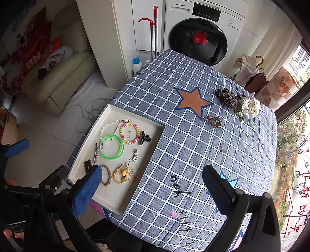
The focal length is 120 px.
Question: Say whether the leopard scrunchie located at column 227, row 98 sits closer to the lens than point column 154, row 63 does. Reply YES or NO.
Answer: YES

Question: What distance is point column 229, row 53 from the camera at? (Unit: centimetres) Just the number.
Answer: 69.4

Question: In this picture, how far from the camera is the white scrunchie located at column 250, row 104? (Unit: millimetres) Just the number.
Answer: 351

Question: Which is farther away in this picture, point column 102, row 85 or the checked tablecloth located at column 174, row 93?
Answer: point column 102, row 85

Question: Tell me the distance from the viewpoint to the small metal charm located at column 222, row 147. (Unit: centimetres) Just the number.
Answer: 35.3

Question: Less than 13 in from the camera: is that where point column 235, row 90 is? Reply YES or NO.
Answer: NO

